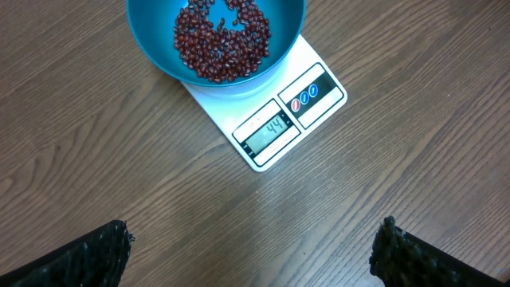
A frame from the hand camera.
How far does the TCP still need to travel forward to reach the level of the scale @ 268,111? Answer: About 22.9cm along the axis.
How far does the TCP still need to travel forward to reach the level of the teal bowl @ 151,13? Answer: About 22.8cm along the axis.
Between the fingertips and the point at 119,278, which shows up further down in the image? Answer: The point at 119,278 is further down in the image.
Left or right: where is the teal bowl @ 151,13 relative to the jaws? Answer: I'm going with left.
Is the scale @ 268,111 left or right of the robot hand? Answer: Right, I think.
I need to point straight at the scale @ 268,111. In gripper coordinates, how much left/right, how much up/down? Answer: Go 1.5cm right and 3.0cm down.
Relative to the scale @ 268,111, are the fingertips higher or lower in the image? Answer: In the image, the fingertips appear lower than the scale @ 268,111.
